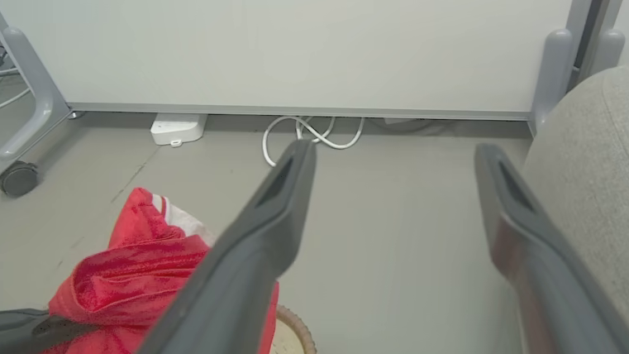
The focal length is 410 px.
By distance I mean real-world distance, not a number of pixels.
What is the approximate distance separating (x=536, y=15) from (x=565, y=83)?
0.467 ft

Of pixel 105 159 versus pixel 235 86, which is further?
pixel 105 159

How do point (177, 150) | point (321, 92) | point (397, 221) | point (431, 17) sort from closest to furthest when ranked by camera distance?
1. point (431, 17)
2. point (397, 221)
3. point (321, 92)
4. point (177, 150)

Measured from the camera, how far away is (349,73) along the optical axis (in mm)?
696

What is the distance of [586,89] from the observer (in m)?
0.318

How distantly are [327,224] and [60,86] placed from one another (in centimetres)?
61.1

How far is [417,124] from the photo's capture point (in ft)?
2.648

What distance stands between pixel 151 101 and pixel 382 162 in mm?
466

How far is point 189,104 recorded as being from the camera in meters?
0.833

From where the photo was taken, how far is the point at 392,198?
2.244ft

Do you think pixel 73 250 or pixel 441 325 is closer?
pixel 441 325

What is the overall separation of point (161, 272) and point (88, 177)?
0.690m

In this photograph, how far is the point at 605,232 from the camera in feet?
0.745

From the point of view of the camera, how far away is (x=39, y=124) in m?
0.861

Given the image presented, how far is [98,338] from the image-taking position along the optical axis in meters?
0.227

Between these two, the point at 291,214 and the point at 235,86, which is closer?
the point at 291,214

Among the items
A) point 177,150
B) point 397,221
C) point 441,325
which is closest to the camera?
point 441,325

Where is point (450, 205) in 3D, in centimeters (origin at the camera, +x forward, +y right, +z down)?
(65.2, 22.4, 4.9)

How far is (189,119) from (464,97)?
552 millimetres

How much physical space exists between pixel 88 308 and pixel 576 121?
1.140 ft

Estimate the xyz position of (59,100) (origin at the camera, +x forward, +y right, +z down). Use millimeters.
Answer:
(894, -504, -156)

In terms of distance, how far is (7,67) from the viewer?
1.200 meters

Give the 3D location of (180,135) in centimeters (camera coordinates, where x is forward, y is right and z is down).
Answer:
(87.3, -26.5, -8.7)
